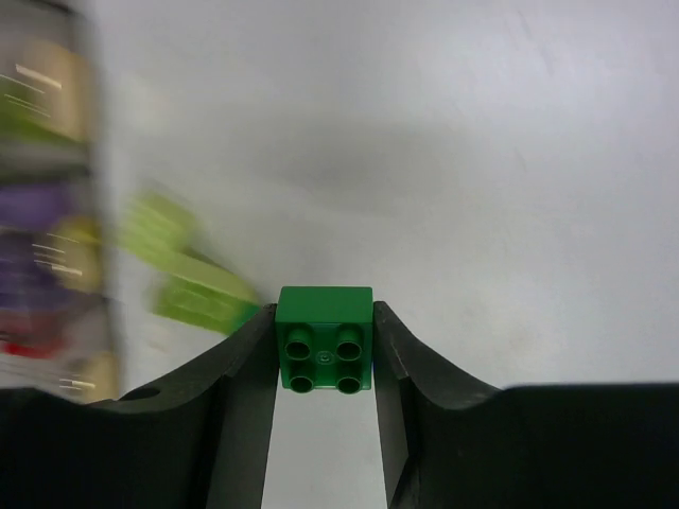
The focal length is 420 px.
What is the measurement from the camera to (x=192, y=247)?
241 mm

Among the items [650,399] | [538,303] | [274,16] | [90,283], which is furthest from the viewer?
[90,283]

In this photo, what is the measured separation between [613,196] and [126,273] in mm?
268

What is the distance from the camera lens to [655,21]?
171 mm

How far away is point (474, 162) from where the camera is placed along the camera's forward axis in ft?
0.66

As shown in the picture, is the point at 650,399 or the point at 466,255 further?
the point at 466,255

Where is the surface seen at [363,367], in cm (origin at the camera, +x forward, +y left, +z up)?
(13.3, -0.7, -3.5)

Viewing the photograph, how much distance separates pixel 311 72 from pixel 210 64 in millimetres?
51

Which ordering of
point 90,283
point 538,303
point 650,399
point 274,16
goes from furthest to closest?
point 90,283
point 538,303
point 274,16
point 650,399

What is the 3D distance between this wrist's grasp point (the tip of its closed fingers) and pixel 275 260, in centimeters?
9.3

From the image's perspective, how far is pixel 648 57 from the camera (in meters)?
0.17

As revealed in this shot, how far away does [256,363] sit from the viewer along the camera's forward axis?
10.4 cm

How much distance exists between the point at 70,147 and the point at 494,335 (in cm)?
24.6

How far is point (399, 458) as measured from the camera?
0.248 feet

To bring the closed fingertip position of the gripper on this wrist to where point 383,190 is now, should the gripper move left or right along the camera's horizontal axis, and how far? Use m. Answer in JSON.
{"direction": "right", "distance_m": 0.026}

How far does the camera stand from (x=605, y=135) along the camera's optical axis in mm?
187

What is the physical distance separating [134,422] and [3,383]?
353mm

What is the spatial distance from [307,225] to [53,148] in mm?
133

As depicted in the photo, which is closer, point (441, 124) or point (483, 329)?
point (441, 124)

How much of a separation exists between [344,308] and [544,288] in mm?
133

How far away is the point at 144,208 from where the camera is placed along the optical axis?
0.22m

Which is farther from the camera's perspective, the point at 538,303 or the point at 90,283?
the point at 90,283

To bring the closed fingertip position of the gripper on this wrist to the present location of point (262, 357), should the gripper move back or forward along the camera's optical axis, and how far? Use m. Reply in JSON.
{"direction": "back", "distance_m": 0.037}

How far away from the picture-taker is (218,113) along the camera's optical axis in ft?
0.70

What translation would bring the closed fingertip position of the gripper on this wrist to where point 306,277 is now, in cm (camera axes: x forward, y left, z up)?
(8.5, 1.5, 0.8)

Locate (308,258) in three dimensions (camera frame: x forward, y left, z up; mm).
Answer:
(231, 18, 0)

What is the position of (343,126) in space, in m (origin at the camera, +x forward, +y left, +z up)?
(0.205, -0.001, 0.064)
